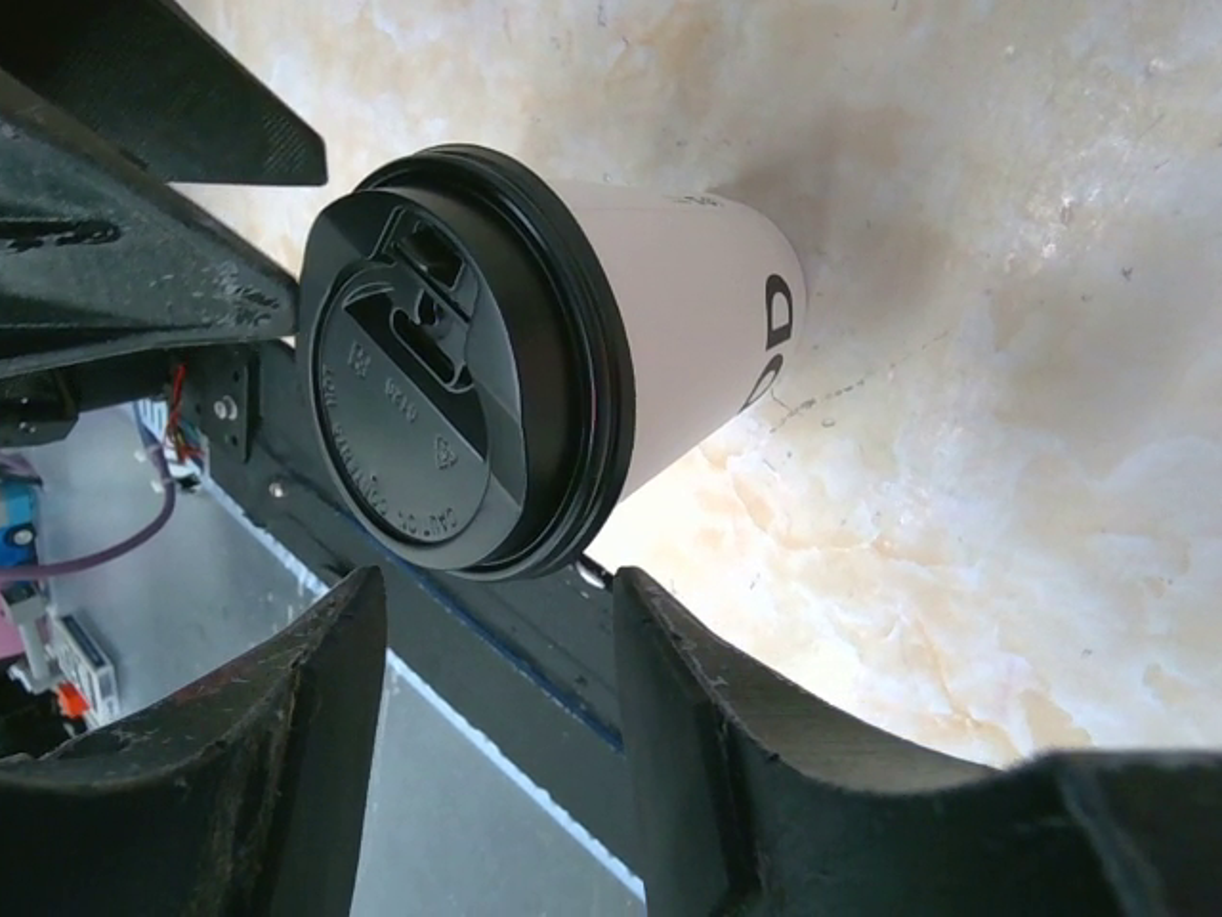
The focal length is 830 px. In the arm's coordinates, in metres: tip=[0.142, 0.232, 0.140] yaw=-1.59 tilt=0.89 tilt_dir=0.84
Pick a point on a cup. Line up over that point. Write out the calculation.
Cup: at (552, 323)
Spot straight below the gripper: (557, 550)
Error right in the picture: about 0.000 m
Error up in the picture: about 0.044 m
Picture right, in the arm's axes = (cos(yaw), sin(yaw)) = (cos(-1.59), sin(-1.59)) = (-0.019, -1.000)
Picture up, in the arm's axes = (-sin(yaw), cos(yaw)) = (1.000, -0.019)
Move = error right * picture right + error up * picture up = 0.000 * (-0.019, -1.000) + 0.044 * (1.000, -0.019) = (0.044, -0.001) m
Goal = tip + move = (0.142, 0.232) + (0.044, -0.001) = (0.186, 0.231) m
Length of the move = sqrt(0.044^2 + (-0.001)^2) = 0.044 m
Lined up before moving (within 0.02 m)? 0.044 >= 0.02, so no
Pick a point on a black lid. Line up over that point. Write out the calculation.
Black lid: at (457, 367)
Spot straight below the gripper: (557, 550)
Error right in the picture: about -0.018 m
Error up in the picture: about 0.035 m
Picture right, in the arm's axes = (cos(yaw), sin(yaw)) = (cos(-1.59), sin(-1.59)) = (-0.019, -1.000)
Picture up, in the arm's axes = (-sin(yaw), cos(yaw)) = (1.000, -0.019)
Move = error right * picture right + error up * picture up = -0.018 * (-0.019, -1.000) + 0.035 * (1.000, -0.019) = (0.035, 0.017) m
Goal = tip + move = (0.142, 0.232) + (0.035, 0.017) = (0.177, 0.249) m
Length of the move = sqrt(0.035^2 + 0.017^2) = 0.039 m
Lined up before moving (within 0.02 m)? 0.039 >= 0.02, so no
